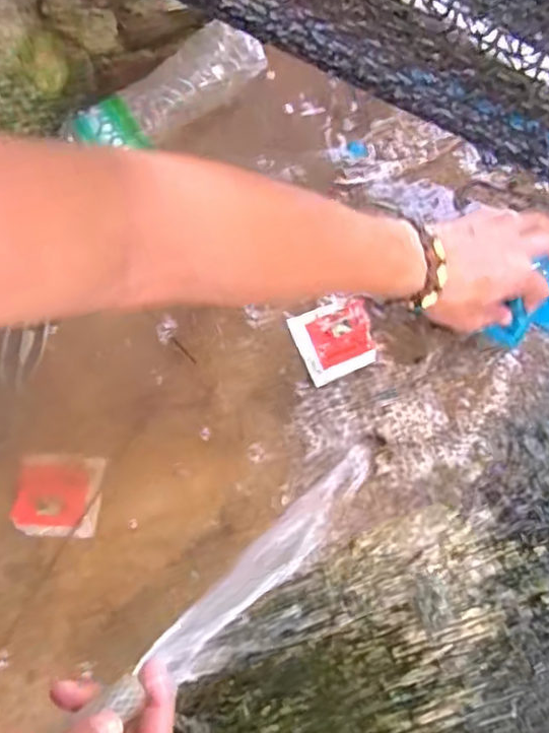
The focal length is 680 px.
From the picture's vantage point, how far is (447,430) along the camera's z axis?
567 millimetres

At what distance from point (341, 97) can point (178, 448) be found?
0.346 meters

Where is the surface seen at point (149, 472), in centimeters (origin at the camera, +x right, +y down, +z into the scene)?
(-10.4, 8.9, 59.2)

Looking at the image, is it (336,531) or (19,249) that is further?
(336,531)

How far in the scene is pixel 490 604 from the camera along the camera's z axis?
524 mm

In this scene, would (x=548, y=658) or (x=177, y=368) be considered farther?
(x=177, y=368)

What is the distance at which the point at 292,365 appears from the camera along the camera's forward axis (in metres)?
0.588

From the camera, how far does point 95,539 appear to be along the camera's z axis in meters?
0.585

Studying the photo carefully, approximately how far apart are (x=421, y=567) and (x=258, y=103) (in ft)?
1.416

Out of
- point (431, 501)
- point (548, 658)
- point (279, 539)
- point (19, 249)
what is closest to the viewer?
point (19, 249)

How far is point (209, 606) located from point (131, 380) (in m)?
0.249

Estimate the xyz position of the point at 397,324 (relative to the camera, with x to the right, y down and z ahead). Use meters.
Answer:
(0.107, -0.037, 0.586)

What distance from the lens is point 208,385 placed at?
597 millimetres

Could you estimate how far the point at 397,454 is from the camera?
564mm

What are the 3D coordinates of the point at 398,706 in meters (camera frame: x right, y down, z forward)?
(0.092, 0.251, 0.510)

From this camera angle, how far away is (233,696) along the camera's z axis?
21.30 inches

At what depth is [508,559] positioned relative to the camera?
0.534 m

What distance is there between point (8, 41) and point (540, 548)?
56.8cm

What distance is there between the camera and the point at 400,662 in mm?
521

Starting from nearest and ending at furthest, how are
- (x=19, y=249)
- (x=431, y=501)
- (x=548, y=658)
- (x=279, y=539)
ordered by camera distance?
1. (x=19, y=249)
2. (x=279, y=539)
3. (x=548, y=658)
4. (x=431, y=501)

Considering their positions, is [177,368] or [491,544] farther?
[177,368]

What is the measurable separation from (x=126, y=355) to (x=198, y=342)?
2.46 inches

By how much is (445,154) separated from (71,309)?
1.441ft
